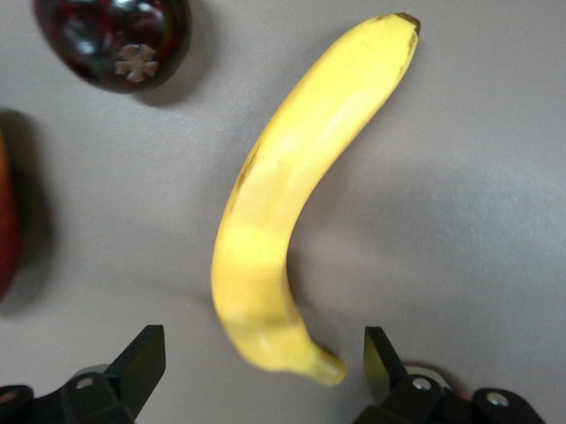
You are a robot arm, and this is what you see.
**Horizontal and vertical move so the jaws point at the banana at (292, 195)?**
right 13 mm / up 72 mm

